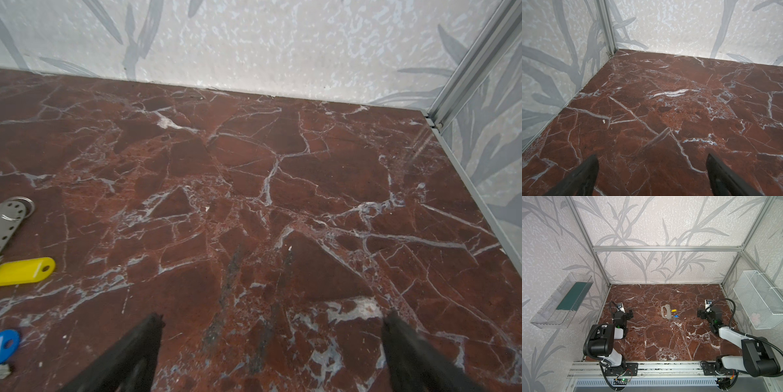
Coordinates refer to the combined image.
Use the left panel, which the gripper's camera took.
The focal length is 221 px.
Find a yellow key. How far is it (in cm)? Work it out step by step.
Position in the image: (21, 272)
Opposite edges: (16, 260), (19, 284)
Apparent size = √((19 − 16)² + (284 − 260)²) = 24 px
Actual size ≈ 2.1 cm
Distance = focal length × actual size ÷ apparent size = 221 × 2.1 ÷ 24 = 19.3 cm
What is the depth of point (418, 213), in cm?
27.2
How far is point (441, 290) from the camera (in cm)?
21.9
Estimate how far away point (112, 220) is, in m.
0.237
